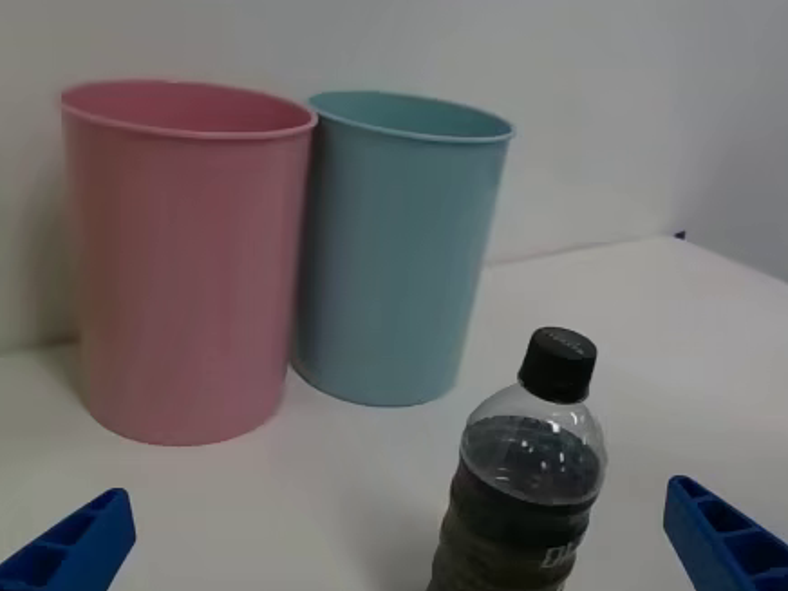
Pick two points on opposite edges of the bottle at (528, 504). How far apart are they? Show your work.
Physical size ≈ 6.5 cm
Endpoints: (451, 487), (588, 518)
Size in pixels = √((588 − 451)² + (518 − 487)²) = 140 px
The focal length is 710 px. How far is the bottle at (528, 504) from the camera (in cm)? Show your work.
Depth = focal length × physical size ÷ size in pixels = 710 × 6.5 ÷ 140 = 33.0 cm
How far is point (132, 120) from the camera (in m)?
0.512
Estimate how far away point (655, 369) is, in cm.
69.5
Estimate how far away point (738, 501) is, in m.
0.521
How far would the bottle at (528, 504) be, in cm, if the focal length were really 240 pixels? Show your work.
Depth = focal length × physical size ÷ size in pixels = 240 × 6.5 ÷ 140 = 11.1 cm
